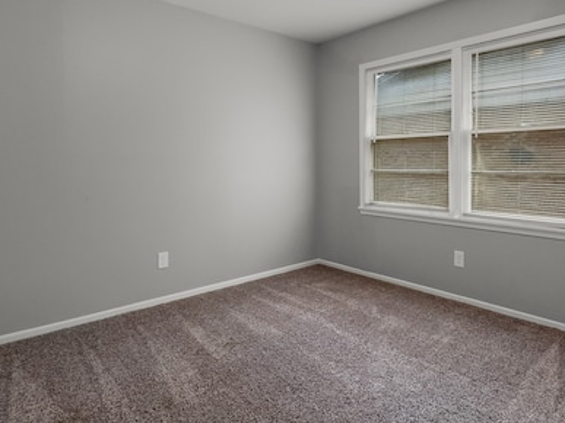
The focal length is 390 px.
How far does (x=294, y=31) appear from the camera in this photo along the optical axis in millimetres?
3887

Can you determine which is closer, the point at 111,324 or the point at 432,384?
the point at 432,384

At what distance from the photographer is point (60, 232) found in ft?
9.74

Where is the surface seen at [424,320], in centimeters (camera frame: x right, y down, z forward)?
(106, 78, 292)

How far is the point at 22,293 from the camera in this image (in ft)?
9.43

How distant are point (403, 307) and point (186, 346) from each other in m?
1.66

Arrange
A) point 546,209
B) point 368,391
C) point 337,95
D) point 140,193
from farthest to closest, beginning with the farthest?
1. point 337,95
2. point 140,193
3. point 546,209
4. point 368,391

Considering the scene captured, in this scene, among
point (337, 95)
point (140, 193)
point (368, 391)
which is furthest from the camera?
point (337, 95)

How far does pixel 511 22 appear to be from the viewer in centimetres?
266

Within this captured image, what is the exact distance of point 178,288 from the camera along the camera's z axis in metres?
3.58

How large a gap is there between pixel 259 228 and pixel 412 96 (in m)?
1.98

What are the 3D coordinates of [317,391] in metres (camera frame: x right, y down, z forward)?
(0.19, 0.90, 2.12)

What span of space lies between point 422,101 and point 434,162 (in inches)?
22.9

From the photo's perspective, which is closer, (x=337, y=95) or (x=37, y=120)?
(x=37, y=120)

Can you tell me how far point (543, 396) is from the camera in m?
1.97

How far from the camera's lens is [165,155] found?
338 centimetres

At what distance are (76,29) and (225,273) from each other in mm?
2346

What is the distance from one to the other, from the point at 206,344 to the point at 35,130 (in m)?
1.85

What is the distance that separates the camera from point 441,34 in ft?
10.2

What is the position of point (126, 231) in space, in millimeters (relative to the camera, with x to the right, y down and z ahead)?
(-1209, 128, 3258)

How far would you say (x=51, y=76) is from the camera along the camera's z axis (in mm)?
2805

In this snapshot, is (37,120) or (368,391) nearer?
(368,391)

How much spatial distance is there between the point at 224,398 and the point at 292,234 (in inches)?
93.7
